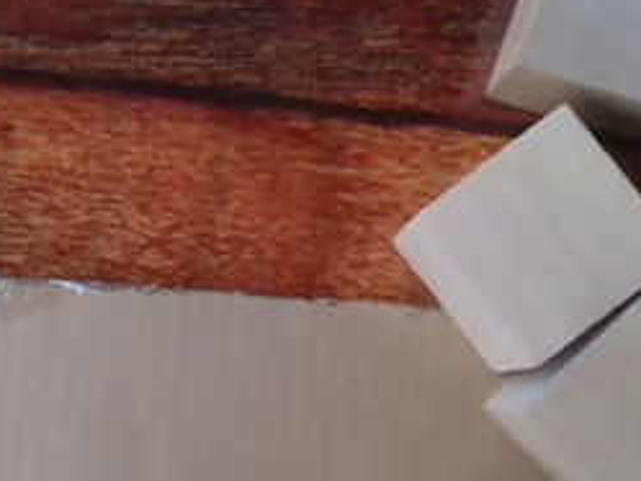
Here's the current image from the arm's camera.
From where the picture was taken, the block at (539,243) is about 363 millimeters away.
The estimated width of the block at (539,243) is 73 millimeters.
